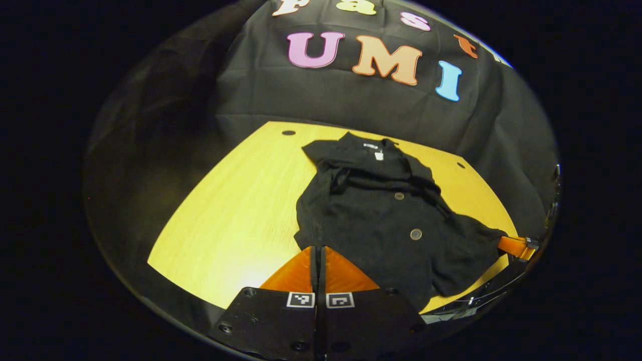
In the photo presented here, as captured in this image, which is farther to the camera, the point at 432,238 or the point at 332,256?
the point at 432,238

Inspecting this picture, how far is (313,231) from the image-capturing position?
232 mm

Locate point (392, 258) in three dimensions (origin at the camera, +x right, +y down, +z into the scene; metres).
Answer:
(0.108, 0.130, 0.196)

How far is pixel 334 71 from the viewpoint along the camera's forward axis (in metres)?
0.591

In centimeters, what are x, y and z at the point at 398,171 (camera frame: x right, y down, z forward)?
(18.0, -2.8, 33.4)

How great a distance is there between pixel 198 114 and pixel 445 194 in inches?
42.43

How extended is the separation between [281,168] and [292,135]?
23.8 cm

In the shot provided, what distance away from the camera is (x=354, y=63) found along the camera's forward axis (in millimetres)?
545

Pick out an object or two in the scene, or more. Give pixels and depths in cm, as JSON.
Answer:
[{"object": "yellow wooden table", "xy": [225, 220], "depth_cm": 23.5}, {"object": "black buttoned garment", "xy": [381, 220], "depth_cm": 25.8}]

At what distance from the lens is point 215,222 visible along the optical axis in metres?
0.228

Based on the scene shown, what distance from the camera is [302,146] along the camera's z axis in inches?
18.54

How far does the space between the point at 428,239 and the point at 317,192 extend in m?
0.233

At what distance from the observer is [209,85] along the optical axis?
0.523 meters

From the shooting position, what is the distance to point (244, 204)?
27.2cm

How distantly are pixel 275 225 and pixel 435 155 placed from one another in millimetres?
722

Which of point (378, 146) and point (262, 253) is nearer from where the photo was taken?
point (262, 253)

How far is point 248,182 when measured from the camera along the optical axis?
32.5 centimetres

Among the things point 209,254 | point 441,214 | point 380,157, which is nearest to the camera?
point 209,254
